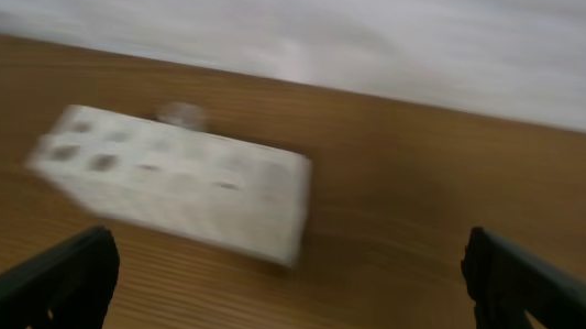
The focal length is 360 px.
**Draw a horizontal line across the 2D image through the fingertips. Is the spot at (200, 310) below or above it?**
below

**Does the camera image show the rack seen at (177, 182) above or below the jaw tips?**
above

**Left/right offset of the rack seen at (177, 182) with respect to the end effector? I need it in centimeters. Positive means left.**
8.4

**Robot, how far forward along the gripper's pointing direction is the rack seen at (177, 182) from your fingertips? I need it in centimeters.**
11.1

